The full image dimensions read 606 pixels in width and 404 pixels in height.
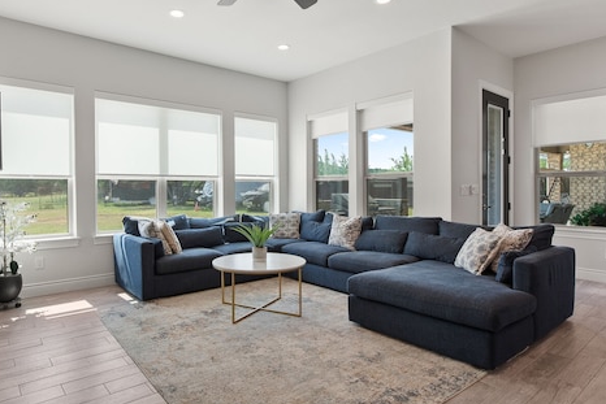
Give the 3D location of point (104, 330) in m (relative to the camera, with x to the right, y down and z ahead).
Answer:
(-1.70, 1.10, 3.12)

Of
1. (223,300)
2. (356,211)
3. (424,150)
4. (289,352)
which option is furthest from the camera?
(356,211)

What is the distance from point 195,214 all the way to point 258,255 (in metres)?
2.25

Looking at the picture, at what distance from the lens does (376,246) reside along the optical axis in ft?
15.2

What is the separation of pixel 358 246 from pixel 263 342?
2.18 metres

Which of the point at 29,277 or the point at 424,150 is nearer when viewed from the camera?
the point at 29,277

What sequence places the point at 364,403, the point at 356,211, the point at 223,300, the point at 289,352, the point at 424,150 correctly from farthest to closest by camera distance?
1. the point at 356,211
2. the point at 424,150
3. the point at 223,300
4. the point at 289,352
5. the point at 364,403

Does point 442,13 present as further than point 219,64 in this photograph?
No

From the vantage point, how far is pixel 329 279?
4467 millimetres

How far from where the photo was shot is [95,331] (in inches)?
121

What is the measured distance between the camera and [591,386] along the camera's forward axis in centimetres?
245

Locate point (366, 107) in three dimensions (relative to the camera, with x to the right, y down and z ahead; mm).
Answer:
(881, -1363, 5577)

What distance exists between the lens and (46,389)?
7.14ft

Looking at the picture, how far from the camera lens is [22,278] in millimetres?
3891

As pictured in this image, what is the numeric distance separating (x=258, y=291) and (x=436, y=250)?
199cm

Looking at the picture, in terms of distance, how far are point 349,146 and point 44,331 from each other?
4450mm

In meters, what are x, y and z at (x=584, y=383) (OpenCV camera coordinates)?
(1.68, 1.09, 2.48)

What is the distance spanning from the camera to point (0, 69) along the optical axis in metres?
3.78

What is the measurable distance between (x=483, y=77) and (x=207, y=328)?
4.50 meters

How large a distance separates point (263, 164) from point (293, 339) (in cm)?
392

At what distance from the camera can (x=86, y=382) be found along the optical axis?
227cm

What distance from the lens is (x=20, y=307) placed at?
12.1 feet

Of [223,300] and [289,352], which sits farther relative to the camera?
[223,300]
